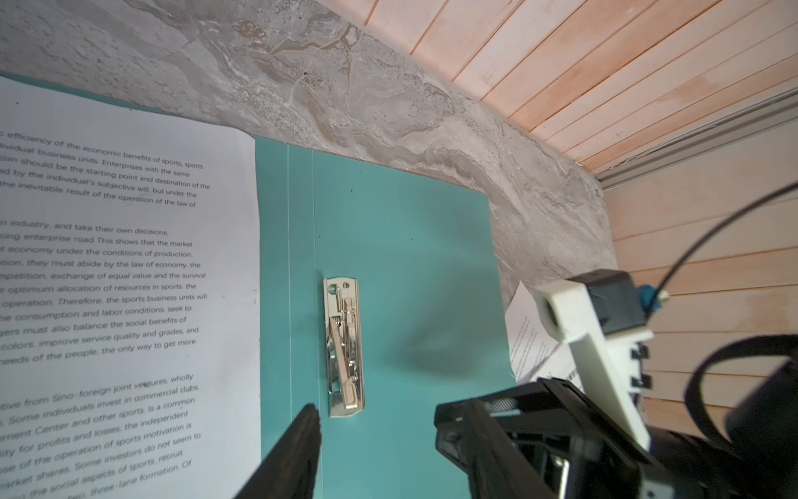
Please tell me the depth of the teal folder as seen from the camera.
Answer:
27.6 centimetres
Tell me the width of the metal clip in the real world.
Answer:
2.8 centimetres
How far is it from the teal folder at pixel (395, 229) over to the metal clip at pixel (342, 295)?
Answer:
8.3 centimetres
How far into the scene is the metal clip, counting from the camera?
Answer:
23.1 centimetres
